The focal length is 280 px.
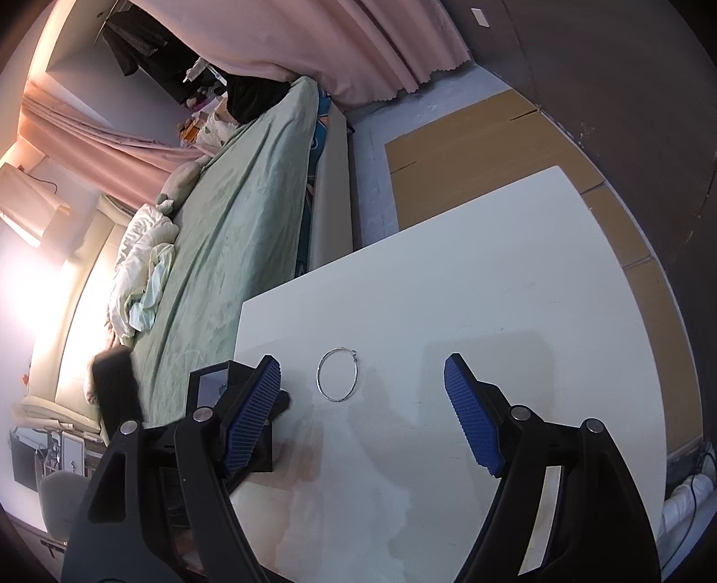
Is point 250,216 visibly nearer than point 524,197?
No

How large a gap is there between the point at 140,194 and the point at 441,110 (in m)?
2.262

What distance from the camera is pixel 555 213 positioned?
0.185 meters

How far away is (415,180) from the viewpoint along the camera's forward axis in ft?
3.197

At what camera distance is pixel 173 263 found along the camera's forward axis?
92.3cm

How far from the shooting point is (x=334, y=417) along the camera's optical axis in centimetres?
23.8

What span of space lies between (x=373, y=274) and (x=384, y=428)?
149mm

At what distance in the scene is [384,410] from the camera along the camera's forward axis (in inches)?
8.42

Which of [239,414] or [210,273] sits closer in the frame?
[239,414]

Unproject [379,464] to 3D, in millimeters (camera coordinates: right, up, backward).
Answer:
(17, -138, -193)

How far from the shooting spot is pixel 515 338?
175 millimetres

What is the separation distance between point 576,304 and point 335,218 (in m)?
0.736

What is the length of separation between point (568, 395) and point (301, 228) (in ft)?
2.213

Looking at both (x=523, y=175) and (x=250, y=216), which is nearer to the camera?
(x=250, y=216)

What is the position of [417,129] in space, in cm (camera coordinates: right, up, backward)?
(27.2, 74.2, -111.3)

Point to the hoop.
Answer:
[339,374]

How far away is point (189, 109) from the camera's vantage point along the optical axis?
183.8 cm

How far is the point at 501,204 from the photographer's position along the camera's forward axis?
0.727 feet
